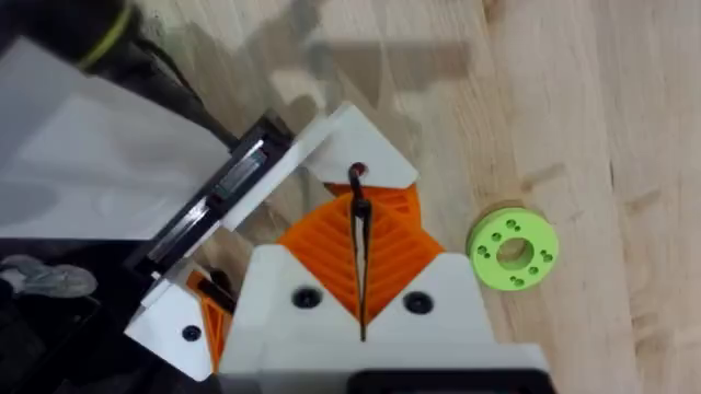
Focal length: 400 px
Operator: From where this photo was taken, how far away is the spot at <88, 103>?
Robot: 11.2 cm
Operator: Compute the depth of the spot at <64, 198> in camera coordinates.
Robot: 12.5 cm
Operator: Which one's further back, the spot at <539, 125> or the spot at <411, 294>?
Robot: the spot at <539, 125>
